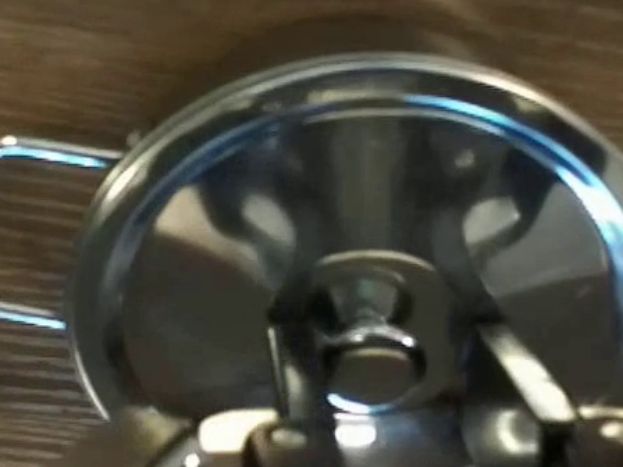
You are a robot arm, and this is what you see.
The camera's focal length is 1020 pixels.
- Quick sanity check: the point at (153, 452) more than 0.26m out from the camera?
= No.
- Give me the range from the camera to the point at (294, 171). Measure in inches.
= 6.4
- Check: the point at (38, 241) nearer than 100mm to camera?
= No.
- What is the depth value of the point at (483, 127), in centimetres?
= 16.2
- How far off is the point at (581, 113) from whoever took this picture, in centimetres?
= 19.8
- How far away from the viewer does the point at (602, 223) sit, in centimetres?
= 17.1
